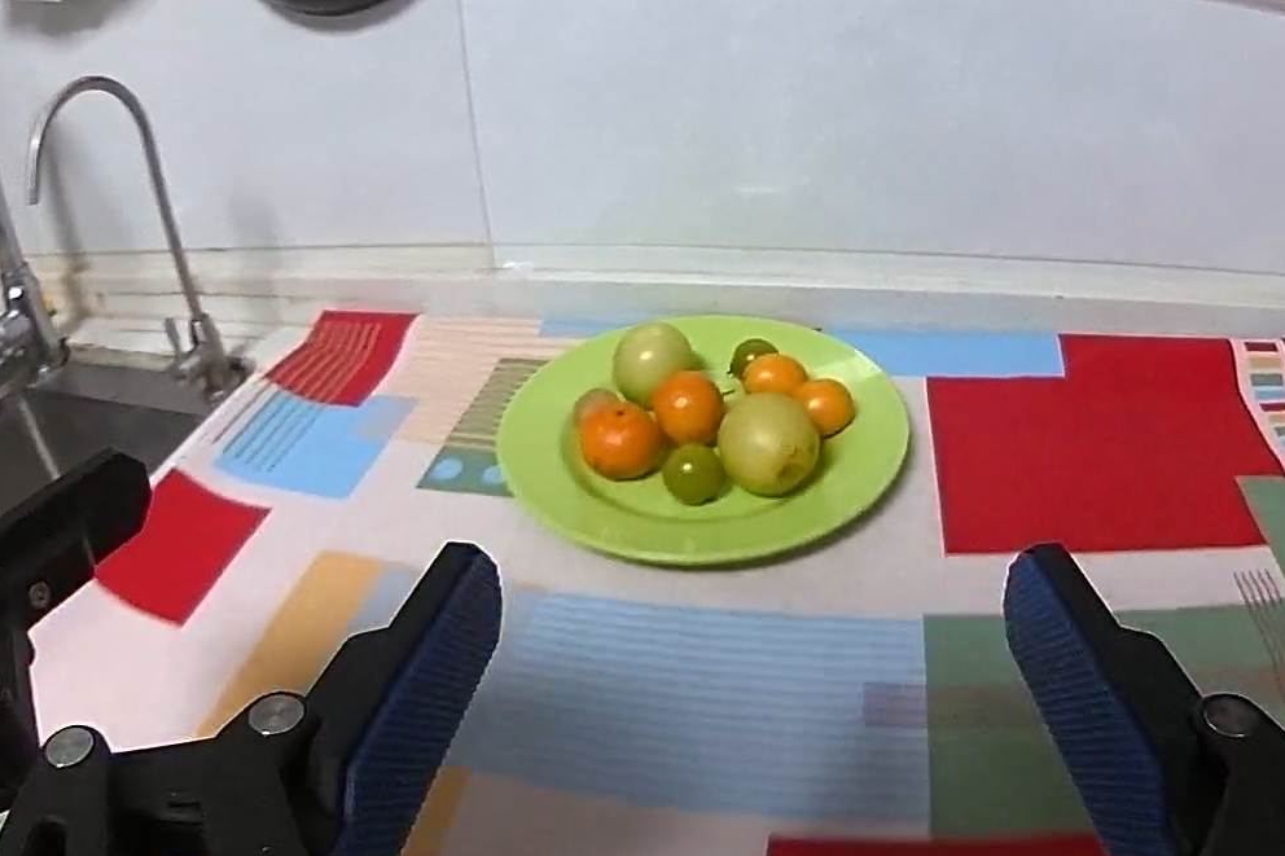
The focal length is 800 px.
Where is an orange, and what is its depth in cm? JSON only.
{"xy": [622, 442], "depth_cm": 38.9}
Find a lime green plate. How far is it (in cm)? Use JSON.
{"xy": [622, 517], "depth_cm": 36.9}
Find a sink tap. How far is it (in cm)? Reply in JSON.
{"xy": [205, 359], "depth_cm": 49.1}
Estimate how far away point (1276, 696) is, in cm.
25.9
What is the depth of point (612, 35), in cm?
46.1
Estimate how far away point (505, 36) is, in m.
0.467
